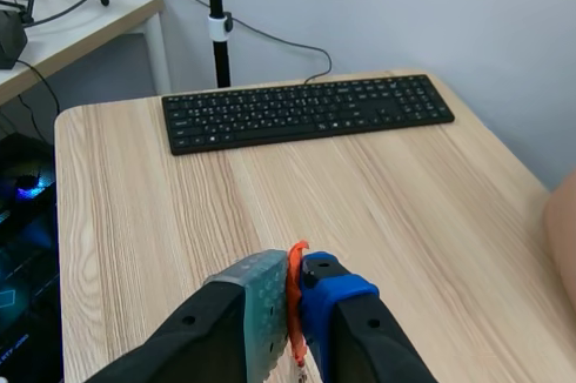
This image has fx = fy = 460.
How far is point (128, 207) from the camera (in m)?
0.525
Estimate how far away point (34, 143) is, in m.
0.954
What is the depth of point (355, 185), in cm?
58.3
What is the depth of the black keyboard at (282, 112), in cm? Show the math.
Real span ≈ 40.3 cm
Edges: (167, 126), (437, 94)
Span in the image = √((437 - 167)² + (126 - 94)²) = 272 px
Depth = focal length · real span / span in the image = 460 · 40.3 / 272 = 68.2 cm
